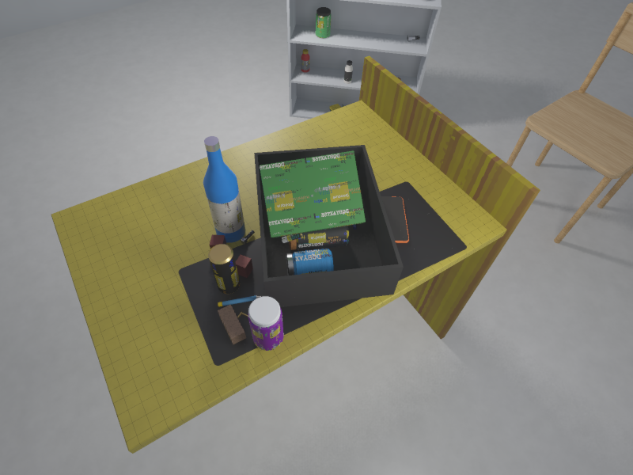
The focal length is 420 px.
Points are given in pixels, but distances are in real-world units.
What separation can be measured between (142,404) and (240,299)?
0.943ft

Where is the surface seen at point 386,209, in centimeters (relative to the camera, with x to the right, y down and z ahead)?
(19.3, -7.7, 115.2)

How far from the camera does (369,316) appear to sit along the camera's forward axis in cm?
173.9

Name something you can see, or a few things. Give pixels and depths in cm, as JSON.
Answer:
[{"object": "bottle", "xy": [222, 194], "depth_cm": 93.6}, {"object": "box", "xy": [232, 324], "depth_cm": 90.7}, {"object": "pen", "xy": [237, 301], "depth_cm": 96.7}, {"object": "jar", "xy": [266, 323], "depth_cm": 80.6}]

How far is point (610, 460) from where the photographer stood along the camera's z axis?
1.436 meters

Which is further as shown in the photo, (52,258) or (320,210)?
(52,258)

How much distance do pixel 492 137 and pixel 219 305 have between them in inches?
82.51

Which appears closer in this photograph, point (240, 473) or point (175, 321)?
point (175, 321)

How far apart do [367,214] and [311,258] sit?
25.5 cm

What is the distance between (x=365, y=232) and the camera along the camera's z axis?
1108mm

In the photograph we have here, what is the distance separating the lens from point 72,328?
167.0 cm

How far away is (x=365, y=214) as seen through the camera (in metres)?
1.145

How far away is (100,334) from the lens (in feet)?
3.014

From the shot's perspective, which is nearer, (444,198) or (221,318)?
(221,318)

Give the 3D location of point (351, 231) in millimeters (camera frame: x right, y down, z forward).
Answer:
(93, -16, 1108)

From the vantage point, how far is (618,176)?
1642mm

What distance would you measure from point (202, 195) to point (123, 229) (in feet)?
0.732

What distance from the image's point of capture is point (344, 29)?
2.235 m
